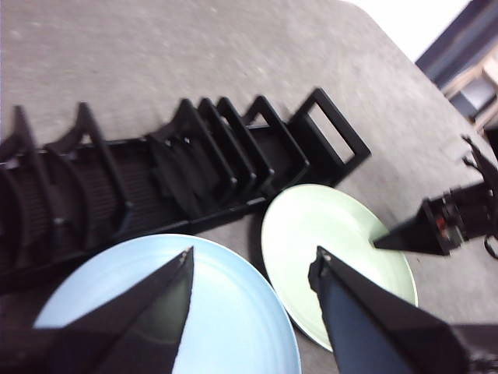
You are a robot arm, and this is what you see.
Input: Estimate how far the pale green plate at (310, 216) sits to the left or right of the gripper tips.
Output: right 6.6 cm
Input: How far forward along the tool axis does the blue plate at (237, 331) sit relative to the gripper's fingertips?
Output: roughly 14.1 cm
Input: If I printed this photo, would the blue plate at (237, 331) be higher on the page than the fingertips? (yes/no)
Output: no
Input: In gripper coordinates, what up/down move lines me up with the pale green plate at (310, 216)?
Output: down 11.2 cm
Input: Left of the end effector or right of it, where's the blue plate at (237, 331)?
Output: left
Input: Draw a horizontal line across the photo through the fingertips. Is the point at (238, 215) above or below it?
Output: above
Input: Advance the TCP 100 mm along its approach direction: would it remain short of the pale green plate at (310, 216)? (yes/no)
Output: yes
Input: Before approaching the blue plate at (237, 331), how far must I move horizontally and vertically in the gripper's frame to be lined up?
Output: left 1.6 cm, then down 15.5 cm
